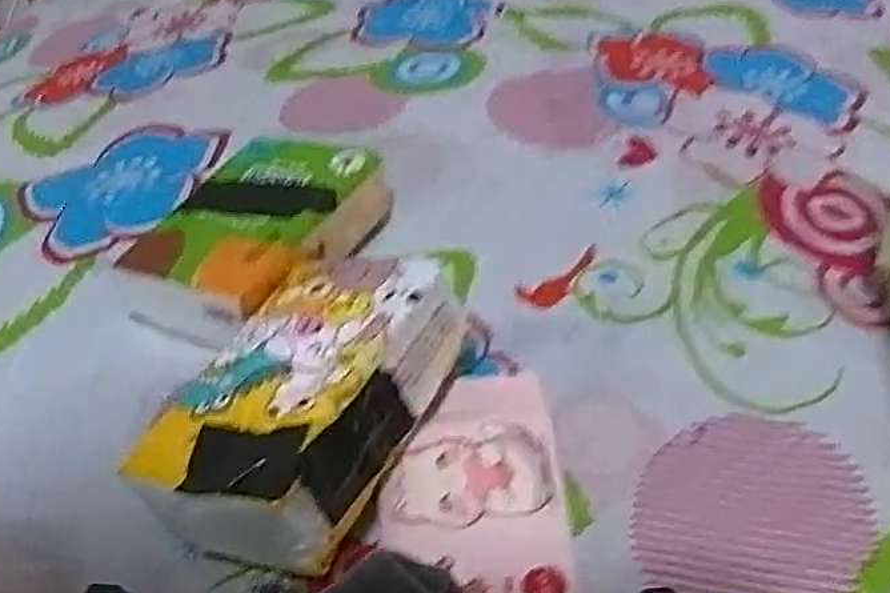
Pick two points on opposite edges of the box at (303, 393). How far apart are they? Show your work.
Actual size: about 7.9 cm
Endpoints: (202, 550), (390, 260)
Apparent size = sqrt((390 - 202)^2 + (550 - 260)^2) = 346 px
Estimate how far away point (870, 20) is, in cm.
34.1
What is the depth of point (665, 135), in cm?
27.7
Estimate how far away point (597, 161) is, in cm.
27.0
